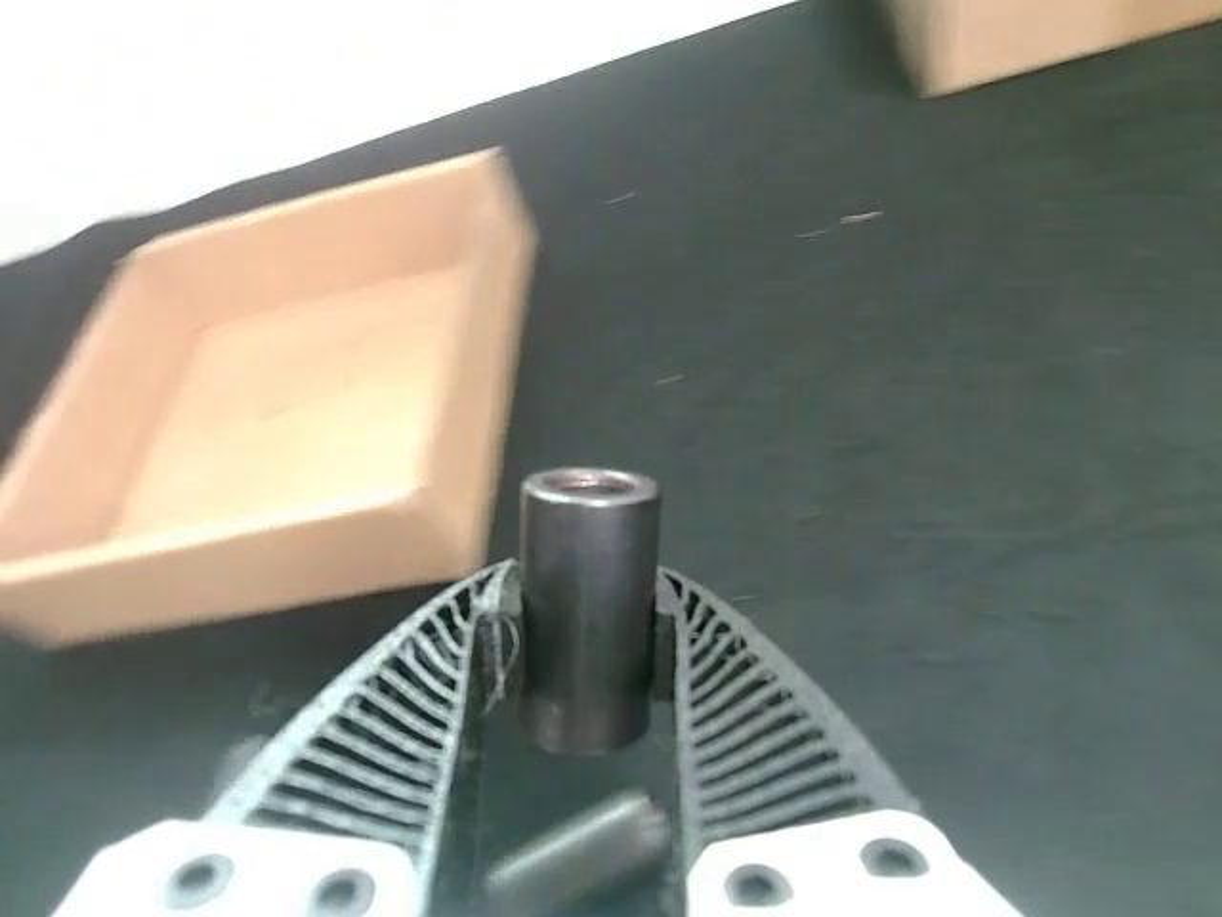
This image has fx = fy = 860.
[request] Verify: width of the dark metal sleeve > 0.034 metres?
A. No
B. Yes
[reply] A
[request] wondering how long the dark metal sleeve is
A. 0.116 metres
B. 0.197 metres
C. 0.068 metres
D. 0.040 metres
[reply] D
